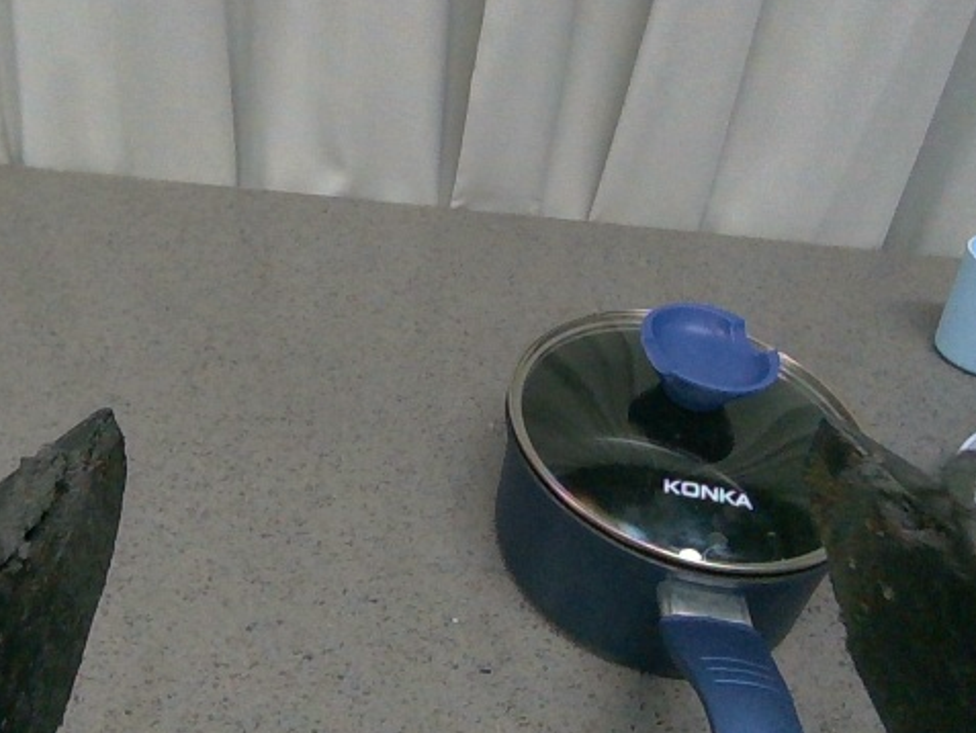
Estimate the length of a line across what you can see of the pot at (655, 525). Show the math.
Real size: about 16.4 cm
Opposite edges: (648, 671), (692, 307)
Size in pixels = sqrt((692 - 648)^2 + (671 - 307)^2) = 367 px
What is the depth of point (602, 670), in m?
0.369
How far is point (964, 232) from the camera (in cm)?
72.5
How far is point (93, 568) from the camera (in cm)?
8.9
